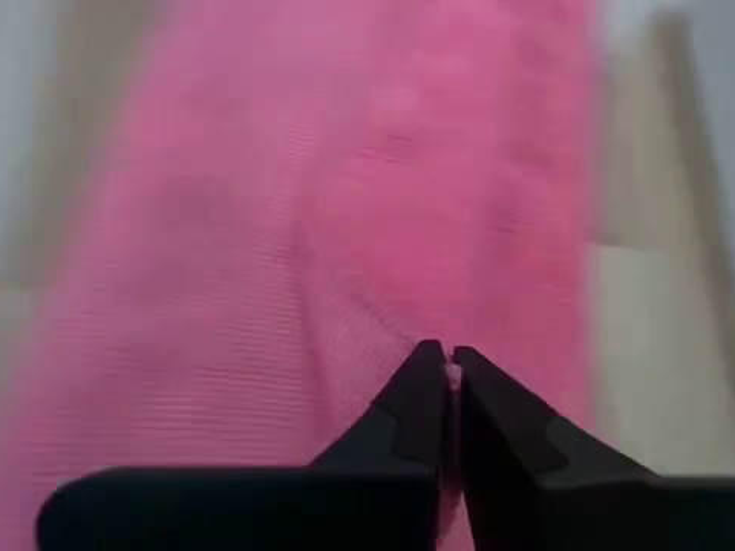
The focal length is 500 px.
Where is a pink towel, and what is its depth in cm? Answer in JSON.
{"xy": [336, 213], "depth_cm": 14.2}
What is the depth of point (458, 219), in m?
0.155
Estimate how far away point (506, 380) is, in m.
0.085
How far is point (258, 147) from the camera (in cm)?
13.9
